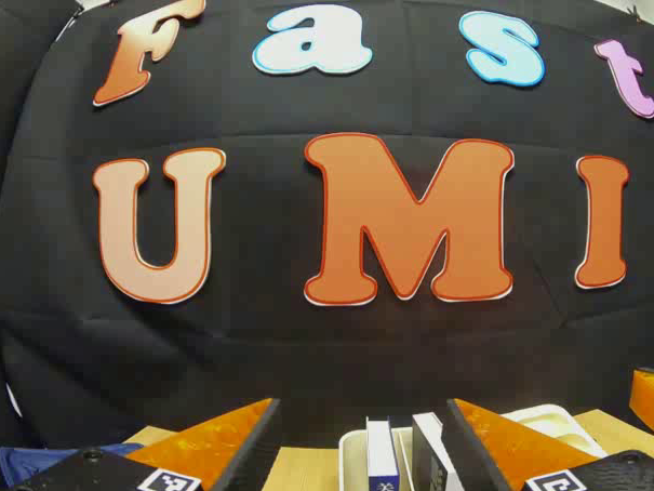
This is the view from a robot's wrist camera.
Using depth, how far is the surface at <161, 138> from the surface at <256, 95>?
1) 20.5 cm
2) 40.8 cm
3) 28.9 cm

1

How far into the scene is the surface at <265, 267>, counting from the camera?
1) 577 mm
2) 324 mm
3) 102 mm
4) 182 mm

1

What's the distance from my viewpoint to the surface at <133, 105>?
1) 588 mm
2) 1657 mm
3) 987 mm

1

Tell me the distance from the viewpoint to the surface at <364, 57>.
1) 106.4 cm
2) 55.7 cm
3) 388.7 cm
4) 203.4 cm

2

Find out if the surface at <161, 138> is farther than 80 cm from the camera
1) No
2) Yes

1

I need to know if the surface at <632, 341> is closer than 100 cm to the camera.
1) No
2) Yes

2

